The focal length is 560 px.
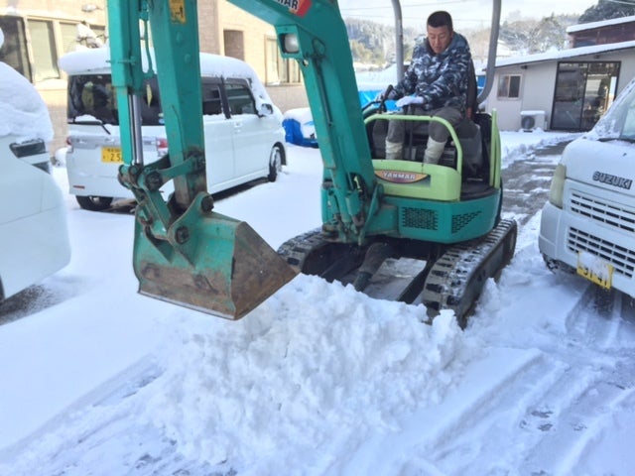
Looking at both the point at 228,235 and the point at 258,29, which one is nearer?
the point at 228,235

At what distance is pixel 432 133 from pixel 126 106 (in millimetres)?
2511

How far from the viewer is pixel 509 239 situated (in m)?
5.50

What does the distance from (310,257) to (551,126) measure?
18.6 metres

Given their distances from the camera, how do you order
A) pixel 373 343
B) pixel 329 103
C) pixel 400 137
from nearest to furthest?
pixel 373 343 < pixel 329 103 < pixel 400 137

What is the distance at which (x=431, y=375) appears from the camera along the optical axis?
3.33 meters

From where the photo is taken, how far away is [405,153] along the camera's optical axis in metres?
4.87

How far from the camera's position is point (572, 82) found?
66.4 feet

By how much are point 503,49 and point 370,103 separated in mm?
44000

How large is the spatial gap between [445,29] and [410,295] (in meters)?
2.26

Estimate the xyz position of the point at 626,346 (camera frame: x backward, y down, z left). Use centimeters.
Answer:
(-394, 77, -219)

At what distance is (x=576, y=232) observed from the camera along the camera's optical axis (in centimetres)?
453

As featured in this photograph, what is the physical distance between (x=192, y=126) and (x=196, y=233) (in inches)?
22.1

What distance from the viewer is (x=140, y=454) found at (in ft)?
9.50

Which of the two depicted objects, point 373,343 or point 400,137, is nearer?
point 373,343

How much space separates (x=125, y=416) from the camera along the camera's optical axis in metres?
3.19

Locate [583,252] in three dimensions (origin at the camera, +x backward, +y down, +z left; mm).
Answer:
(-4426, 114, -2116)

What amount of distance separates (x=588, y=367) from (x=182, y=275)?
2682 millimetres

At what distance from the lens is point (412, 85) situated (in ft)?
16.5

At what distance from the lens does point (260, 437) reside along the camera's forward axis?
2.87m

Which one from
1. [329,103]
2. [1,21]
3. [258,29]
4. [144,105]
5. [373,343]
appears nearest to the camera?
[373,343]

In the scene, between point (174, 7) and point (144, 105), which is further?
point (144, 105)

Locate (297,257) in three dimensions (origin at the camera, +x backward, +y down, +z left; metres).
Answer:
(-4.61, 0.16, 0.17)
